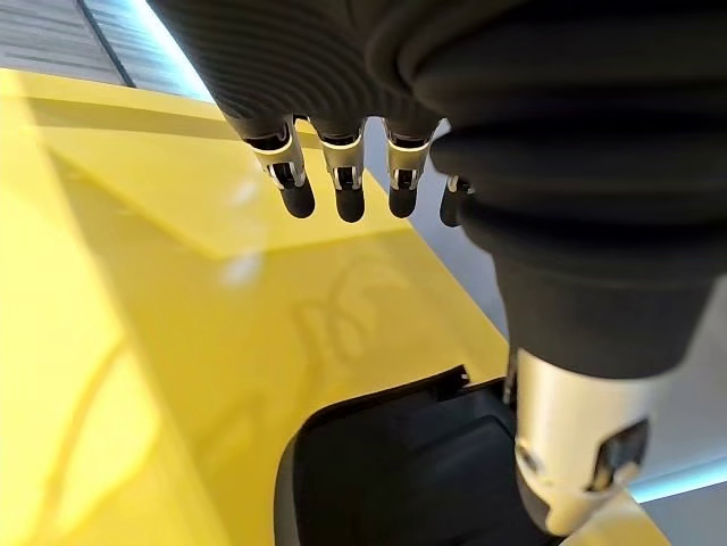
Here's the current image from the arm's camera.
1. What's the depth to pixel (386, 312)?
40.4 cm.
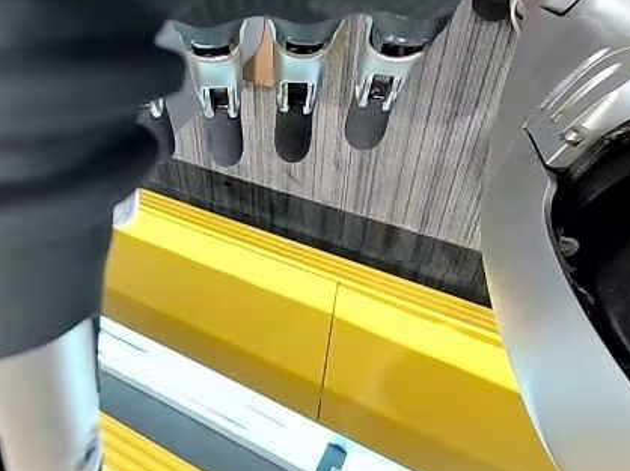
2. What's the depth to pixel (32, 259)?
5.2 cm.
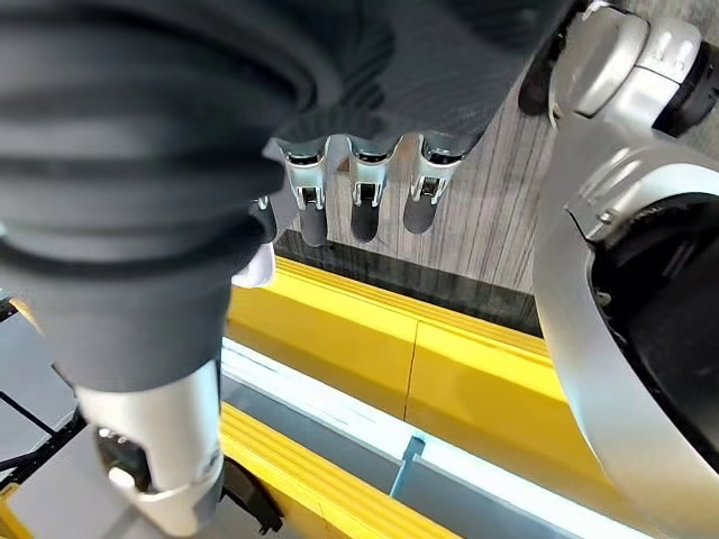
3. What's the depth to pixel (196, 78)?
4.4 cm.
